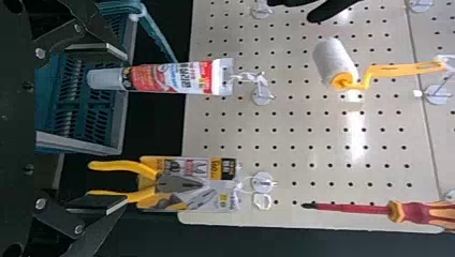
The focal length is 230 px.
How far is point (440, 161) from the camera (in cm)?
35.7
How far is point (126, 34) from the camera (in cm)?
46.5
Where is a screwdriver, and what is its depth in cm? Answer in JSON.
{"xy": [434, 213], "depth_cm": 25.4}
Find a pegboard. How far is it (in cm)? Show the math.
Location: (338, 142)
Endpoints: (186, 108), (424, 116)
Size in the image = √((424 − 186)² + (116 − 108)²) = 238 px
Physical size ≈ 39.6 cm
Depth = focal length × physical size ÷ size in the image = 230 × 39.6 ÷ 238 = 38.3 cm
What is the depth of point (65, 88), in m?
0.469
